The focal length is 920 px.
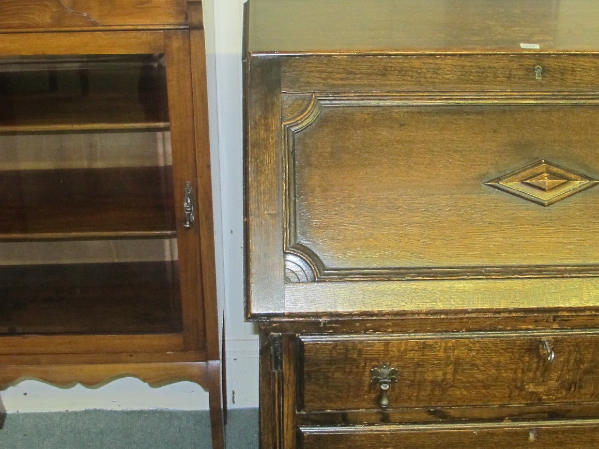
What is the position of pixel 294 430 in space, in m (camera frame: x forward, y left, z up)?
(1.59, 0.01, -0.36)

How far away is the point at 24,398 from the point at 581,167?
187cm

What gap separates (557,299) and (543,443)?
33cm

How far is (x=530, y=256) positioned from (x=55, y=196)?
110cm

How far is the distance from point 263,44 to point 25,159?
756 mm

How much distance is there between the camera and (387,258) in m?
1.49

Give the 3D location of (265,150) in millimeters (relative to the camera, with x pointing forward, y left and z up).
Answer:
(1511, 55, 120)

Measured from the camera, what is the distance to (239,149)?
2.46 metres

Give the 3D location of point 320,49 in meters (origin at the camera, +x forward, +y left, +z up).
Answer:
(1.57, -0.04, 0.29)

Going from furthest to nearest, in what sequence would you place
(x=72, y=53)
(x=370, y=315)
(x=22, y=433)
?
(x=22, y=433)
(x=72, y=53)
(x=370, y=315)

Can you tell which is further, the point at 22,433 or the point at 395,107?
the point at 22,433

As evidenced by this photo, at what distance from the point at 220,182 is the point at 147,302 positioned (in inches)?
17.5

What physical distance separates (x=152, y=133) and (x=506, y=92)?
2.55 feet

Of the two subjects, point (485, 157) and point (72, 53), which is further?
point (72, 53)

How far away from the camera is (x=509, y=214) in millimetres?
1523

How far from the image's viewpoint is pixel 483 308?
4.80 feet

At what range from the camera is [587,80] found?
61.7 inches

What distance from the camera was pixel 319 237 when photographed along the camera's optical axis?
4.89ft

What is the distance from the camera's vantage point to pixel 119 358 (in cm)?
215

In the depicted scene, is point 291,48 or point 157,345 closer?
point 291,48

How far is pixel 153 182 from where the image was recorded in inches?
80.4

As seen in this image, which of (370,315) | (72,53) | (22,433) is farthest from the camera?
(22,433)

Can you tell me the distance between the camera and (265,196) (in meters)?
1.49
